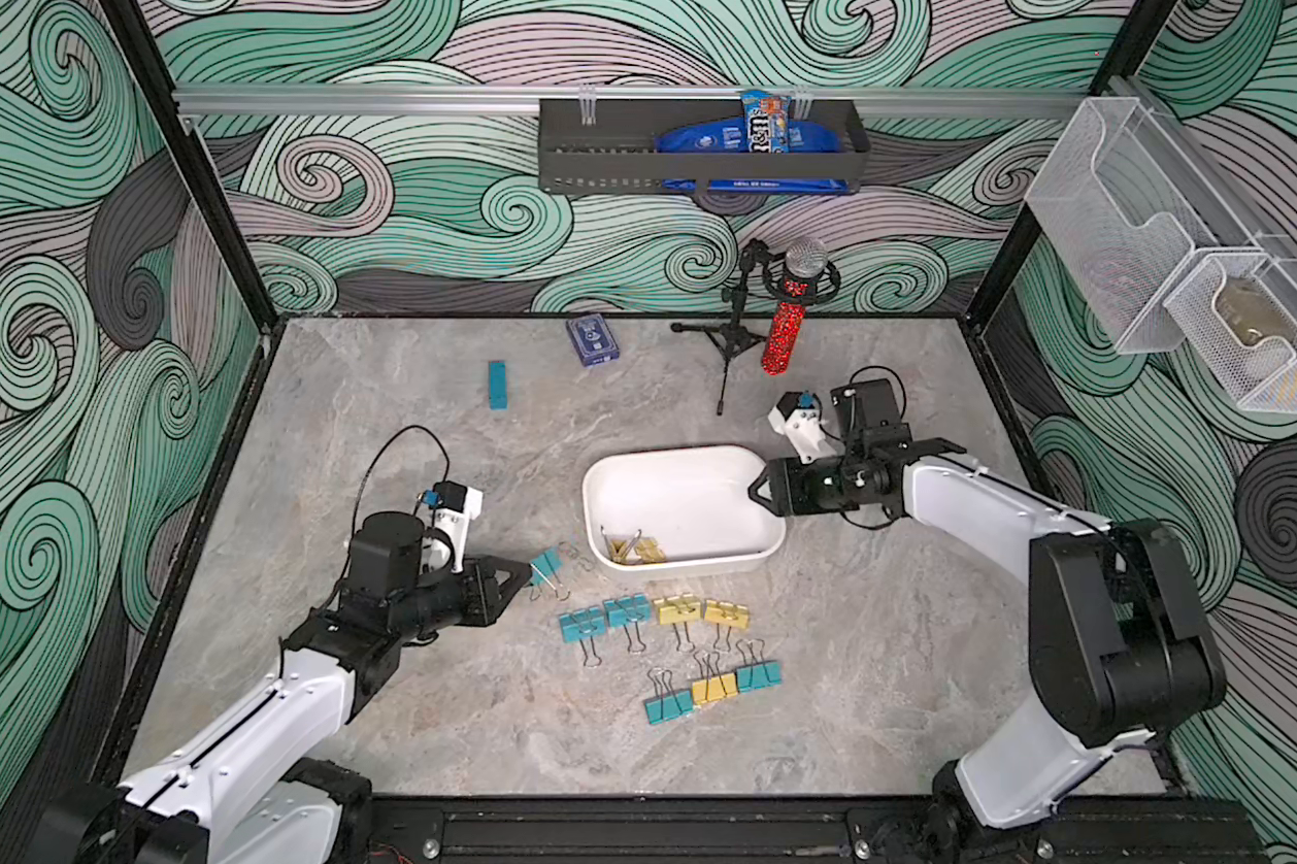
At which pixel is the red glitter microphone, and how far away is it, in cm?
(808, 257), 92.0 cm
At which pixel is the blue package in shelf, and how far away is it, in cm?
(729, 134), 93.8 cm
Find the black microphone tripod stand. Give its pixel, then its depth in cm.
(747, 284), 104.7 cm
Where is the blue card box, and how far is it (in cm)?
(595, 342), 118.0 cm
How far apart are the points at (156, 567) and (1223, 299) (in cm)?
122.6
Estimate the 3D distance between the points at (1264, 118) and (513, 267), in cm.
92.5
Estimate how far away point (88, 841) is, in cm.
44.1
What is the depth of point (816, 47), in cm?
93.7
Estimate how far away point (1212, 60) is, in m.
0.811
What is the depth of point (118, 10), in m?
0.871
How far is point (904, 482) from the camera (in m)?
0.673
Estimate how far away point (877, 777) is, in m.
0.795
